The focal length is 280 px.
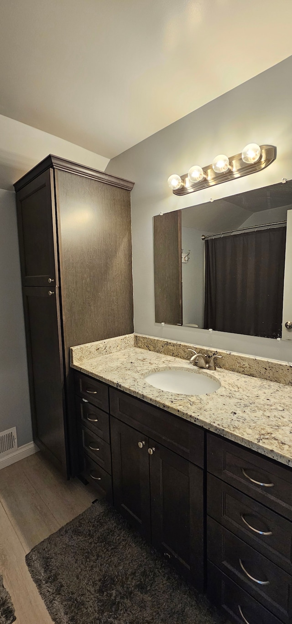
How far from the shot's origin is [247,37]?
1.16 m

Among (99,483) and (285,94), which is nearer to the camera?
(285,94)

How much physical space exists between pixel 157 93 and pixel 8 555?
8.29ft

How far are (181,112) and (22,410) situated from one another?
2.34m

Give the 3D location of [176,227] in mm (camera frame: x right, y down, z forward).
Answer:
(198, -545, 1779)

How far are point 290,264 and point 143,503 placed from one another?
1.33 meters

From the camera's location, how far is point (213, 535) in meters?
1.02

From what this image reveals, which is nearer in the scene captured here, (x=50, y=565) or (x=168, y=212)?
(x=50, y=565)

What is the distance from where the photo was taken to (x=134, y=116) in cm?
169

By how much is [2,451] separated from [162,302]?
1628 millimetres

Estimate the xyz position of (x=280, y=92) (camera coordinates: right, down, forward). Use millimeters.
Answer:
(609, -995, 1253)

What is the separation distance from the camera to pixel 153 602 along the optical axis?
3.79ft

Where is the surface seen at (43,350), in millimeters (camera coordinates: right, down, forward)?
(-708, 269, 1904)

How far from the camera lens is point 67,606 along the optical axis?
3.80 feet

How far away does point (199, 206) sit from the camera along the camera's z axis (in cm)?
164

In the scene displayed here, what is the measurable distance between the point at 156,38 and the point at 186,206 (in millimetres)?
775

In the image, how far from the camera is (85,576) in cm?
127

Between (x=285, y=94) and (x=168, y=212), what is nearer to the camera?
(x=285, y=94)

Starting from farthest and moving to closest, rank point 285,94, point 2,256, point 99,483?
1. point 2,256
2. point 99,483
3. point 285,94

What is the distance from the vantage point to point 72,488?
6.02 ft

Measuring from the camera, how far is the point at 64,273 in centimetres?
166

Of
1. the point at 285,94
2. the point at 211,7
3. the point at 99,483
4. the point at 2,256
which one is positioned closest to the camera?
the point at 211,7

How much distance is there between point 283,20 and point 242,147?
0.45 meters
